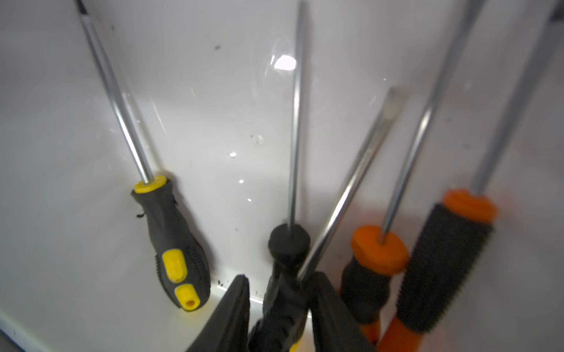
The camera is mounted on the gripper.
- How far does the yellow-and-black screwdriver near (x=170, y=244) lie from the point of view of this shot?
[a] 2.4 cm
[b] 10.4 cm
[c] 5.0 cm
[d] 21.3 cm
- b
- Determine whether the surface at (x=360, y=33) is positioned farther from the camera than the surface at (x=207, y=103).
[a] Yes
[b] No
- b
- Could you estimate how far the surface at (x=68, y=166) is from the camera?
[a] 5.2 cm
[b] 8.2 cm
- b
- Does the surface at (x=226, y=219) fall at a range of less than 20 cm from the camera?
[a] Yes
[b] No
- a
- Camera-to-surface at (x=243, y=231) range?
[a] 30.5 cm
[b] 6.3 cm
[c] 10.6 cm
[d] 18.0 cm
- c
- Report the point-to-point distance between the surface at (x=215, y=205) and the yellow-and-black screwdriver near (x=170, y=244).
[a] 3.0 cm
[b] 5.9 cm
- a
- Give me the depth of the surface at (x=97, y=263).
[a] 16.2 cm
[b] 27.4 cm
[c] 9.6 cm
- c
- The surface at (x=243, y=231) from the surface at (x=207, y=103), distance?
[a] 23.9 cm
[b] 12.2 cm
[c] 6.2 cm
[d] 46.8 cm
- c
